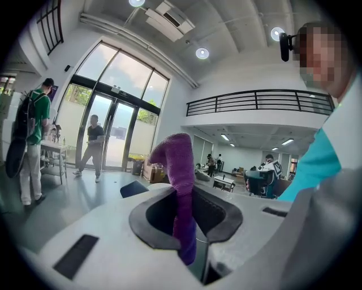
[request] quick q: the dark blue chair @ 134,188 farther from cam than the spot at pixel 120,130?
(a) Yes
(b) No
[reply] (b)
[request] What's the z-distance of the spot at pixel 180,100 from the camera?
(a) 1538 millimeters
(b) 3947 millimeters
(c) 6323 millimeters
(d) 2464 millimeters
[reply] (b)
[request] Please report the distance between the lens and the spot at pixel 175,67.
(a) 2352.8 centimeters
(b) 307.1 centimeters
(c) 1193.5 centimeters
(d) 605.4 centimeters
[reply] (b)
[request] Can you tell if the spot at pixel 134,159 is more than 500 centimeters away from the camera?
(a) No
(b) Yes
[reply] (a)
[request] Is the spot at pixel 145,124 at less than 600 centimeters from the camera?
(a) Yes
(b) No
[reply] (a)
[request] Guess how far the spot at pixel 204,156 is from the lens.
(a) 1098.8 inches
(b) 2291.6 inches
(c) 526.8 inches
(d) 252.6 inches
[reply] (d)
